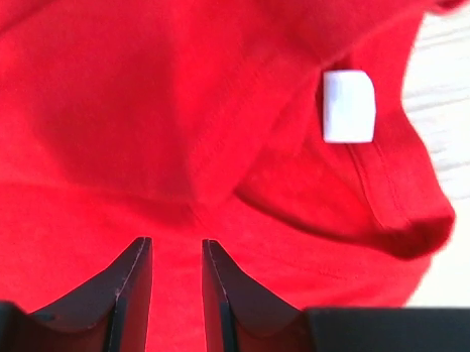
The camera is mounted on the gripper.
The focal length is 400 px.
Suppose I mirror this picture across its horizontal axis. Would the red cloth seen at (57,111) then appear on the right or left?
Left.
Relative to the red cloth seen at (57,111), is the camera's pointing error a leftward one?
No.
